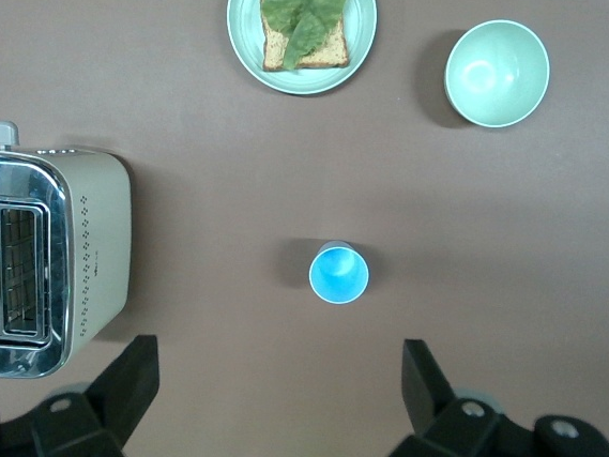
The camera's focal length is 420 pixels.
Straight-line range from the fingertips to the blue cup at (338,272): 0.444 m.
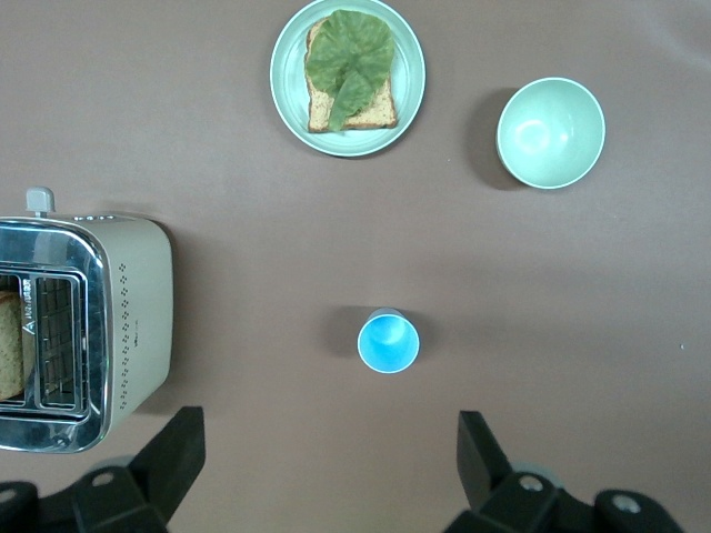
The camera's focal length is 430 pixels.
Straight-line range from the fingertips to the blue cup at (389,341): 0.444 m.
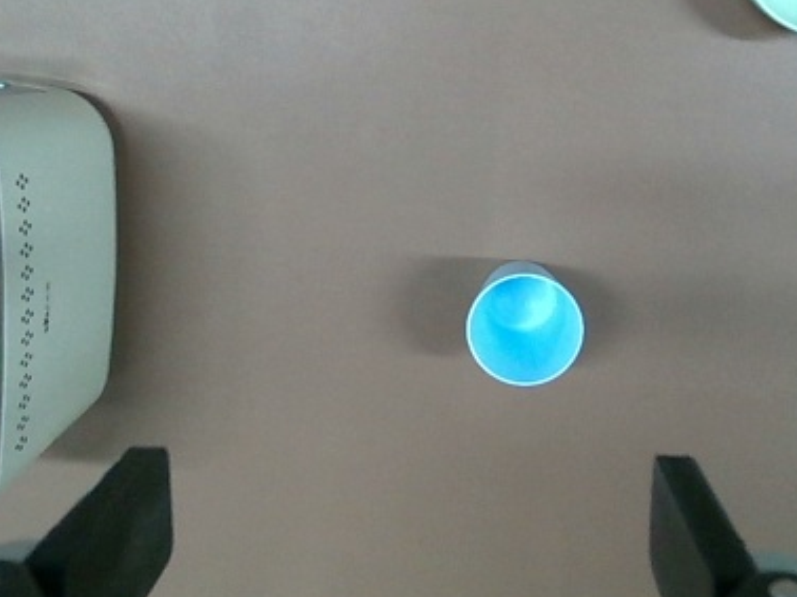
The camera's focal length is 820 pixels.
Straight-line range from the fingertips to the blue cup at (526,323): 0.444 m.
